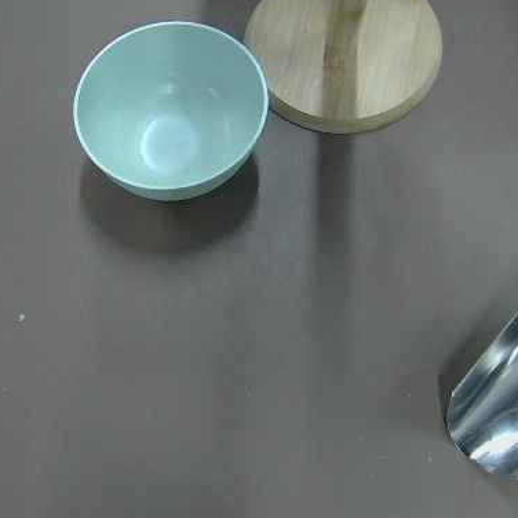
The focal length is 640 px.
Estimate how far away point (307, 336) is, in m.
0.44
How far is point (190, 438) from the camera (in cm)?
43.0
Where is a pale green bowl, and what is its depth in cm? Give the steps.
Location: (172, 98)
Opposite edges: (106, 173), (237, 41)
Size in pixels = sqrt((237 - 106)**2 + (173 - 41)**2) = 186 px
True size ~ 13.1 cm
Depth = focal length * true size / size in pixels = 640 * 13.1 / 186 = 45.1 cm
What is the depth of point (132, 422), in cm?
43.7
